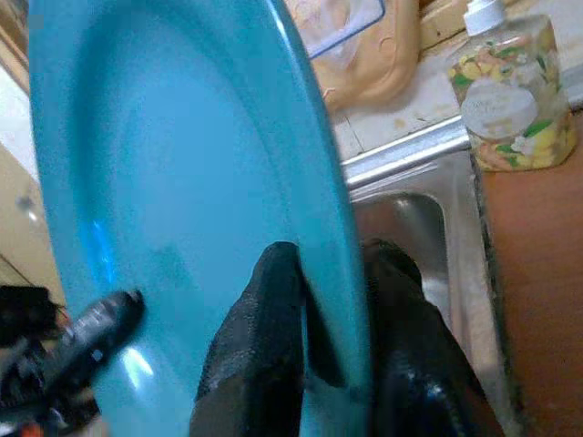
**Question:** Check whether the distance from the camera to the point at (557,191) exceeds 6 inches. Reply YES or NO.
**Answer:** YES.

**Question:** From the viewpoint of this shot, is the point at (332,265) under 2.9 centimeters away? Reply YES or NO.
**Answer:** NO.

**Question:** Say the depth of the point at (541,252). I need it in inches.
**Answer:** 10

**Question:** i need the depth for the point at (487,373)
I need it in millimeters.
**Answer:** 205

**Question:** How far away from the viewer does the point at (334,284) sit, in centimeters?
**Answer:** 7

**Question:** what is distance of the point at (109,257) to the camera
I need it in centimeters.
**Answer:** 22

